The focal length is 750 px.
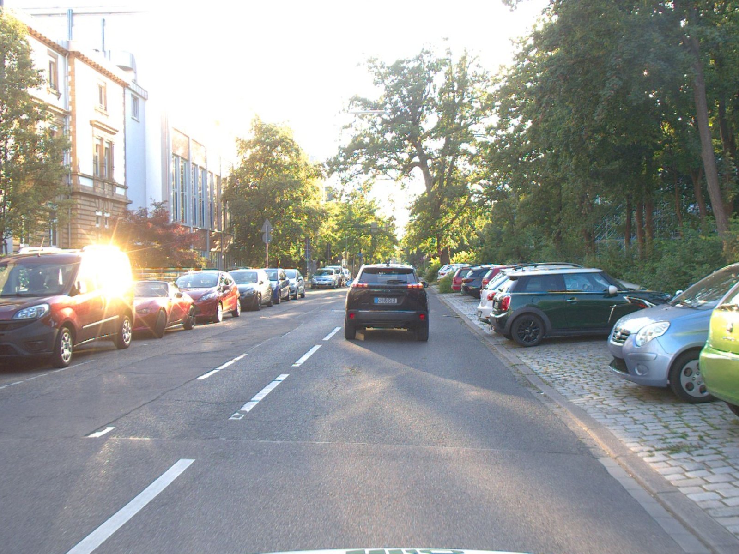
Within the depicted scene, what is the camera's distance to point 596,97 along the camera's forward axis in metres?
15.3

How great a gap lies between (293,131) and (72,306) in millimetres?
50725

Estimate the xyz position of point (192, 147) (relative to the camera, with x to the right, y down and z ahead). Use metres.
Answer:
(-12.94, -9.00, 54.54)

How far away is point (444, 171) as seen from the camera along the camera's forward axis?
204ft

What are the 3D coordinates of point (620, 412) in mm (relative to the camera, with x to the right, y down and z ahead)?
(2625, 1352, 7819)

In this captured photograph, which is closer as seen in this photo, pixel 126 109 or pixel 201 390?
pixel 201 390

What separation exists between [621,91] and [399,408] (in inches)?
412

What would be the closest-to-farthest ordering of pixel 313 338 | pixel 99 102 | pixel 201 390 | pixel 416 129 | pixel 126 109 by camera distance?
pixel 201 390, pixel 313 338, pixel 99 102, pixel 126 109, pixel 416 129

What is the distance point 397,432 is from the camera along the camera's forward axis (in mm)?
6829

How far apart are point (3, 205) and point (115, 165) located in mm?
20267

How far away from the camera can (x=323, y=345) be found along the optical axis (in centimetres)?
1424

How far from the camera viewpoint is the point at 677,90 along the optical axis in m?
17.2

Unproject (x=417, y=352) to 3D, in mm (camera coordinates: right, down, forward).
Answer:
(867, 1283, 13421)

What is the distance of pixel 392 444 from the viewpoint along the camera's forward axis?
21.0 ft

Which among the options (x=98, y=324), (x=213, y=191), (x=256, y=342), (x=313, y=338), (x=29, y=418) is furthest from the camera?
(x=213, y=191)

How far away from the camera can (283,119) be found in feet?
211

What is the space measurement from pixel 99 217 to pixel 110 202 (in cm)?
124

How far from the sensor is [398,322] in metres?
14.7

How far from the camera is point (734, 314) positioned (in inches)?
257

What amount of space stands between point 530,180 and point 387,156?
25153mm

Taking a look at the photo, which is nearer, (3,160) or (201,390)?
(201,390)

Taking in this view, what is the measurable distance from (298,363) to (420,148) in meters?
47.6

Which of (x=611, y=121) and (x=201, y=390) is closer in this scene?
(x=201, y=390)
